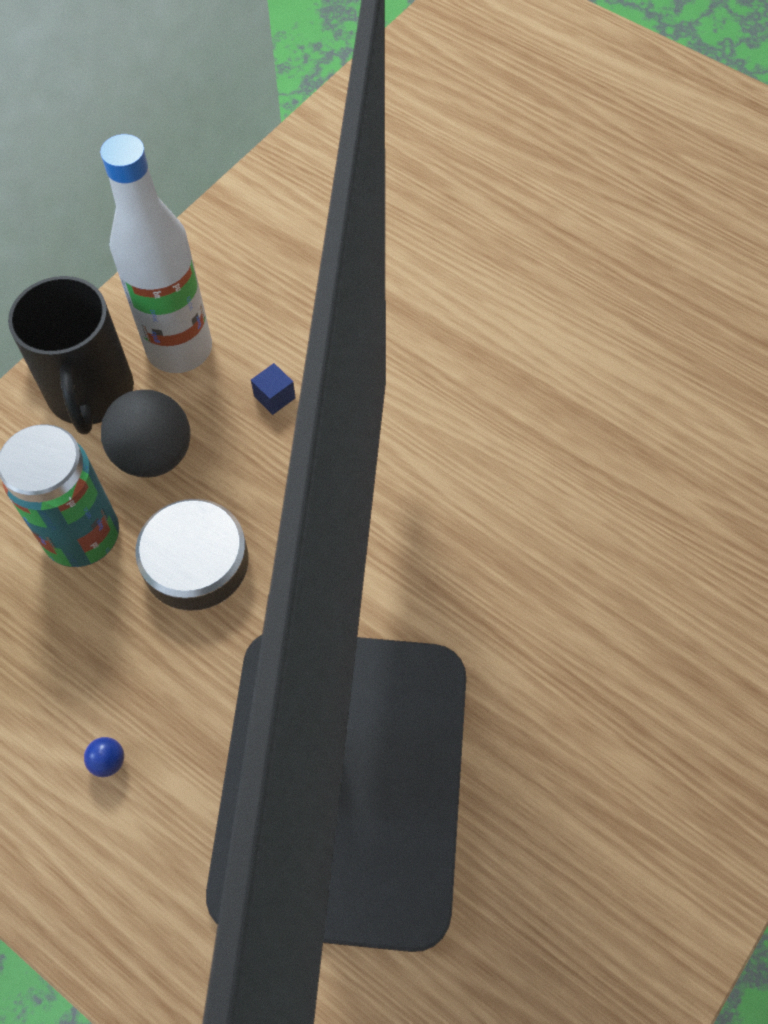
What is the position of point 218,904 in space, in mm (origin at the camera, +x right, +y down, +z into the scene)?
(-113, 269, 736)

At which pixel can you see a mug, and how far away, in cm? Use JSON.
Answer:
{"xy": [76, 368], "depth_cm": 85.5}

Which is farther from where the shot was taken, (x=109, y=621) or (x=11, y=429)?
(x=11, y=429)

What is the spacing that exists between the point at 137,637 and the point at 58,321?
0.28 m

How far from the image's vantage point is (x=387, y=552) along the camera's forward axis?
2.851 ft

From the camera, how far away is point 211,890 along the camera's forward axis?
740 millimetres

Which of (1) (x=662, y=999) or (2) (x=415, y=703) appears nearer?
(1) (x=662, y=999)

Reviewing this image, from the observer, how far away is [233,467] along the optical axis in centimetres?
90.6

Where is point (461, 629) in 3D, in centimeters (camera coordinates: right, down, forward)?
(6.0, 9.2, 83.8)

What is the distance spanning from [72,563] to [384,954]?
37.8 centimetres

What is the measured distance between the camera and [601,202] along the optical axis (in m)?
1.04

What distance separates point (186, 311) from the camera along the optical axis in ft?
2.91

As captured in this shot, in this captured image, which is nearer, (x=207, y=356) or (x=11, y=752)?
(x=11, y=752)

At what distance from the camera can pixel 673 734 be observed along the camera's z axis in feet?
2.62

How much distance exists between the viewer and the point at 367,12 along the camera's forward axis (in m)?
0.51

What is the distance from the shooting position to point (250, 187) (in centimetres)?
105.0

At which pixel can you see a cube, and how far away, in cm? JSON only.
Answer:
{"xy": [273, 388], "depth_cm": 91.1}

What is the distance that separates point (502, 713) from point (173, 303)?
1.365ft

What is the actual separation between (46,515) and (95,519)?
1.86 inches
